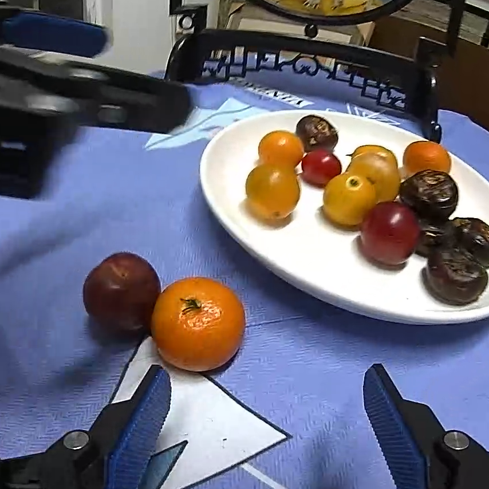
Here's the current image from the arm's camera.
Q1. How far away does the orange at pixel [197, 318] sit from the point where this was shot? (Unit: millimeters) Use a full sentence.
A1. The camera sees the orange at pixel [197, 318] at a depth of 145 mm.

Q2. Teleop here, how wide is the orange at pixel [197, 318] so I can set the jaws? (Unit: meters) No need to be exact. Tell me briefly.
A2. The orange at pixel [197, 318] measures 0.04 m across.

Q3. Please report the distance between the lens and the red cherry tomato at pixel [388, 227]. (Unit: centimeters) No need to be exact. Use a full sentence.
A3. The estimated depth of the red cherry tomato at pixel [388, 227] from the camera is 20 cm.

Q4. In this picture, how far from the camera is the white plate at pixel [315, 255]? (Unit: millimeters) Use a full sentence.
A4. In camera coordinates, the white plate at pixel [315, 255] has a depth of 217 mm.

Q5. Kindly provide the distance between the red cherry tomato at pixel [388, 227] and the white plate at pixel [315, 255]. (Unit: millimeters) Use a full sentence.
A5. The direct distance between the red cherry tomato at pixel [388, 227] and the white plate at pixel [315, 255] works out to 48 mm.

